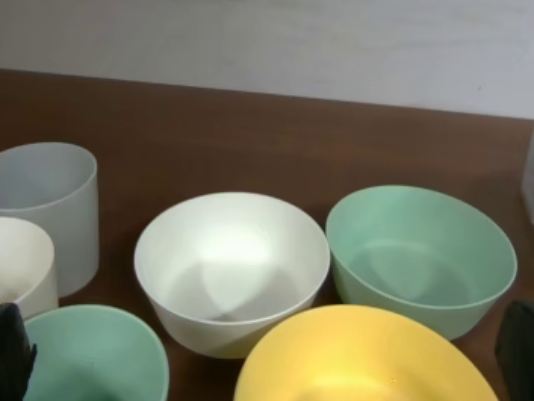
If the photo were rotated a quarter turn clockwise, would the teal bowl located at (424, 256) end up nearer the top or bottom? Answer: Bottom.
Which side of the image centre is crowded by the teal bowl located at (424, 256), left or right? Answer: Right.
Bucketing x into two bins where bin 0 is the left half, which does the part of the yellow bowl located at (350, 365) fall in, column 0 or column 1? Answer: Column 1.
